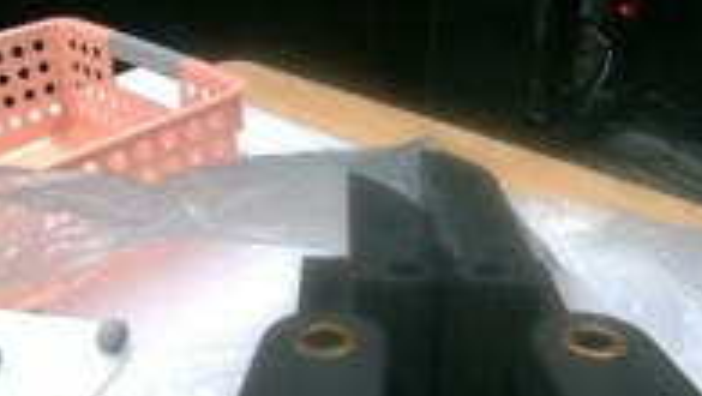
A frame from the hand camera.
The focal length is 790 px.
farther from lens, the surface at (523,45) or the surface at (304,88) ... surface at (523,45)
how much farther the surface at (570,52) is than the surface at (315,329) (m) ... 1.90
the surface at (171,135) depth (m) ... 0.40
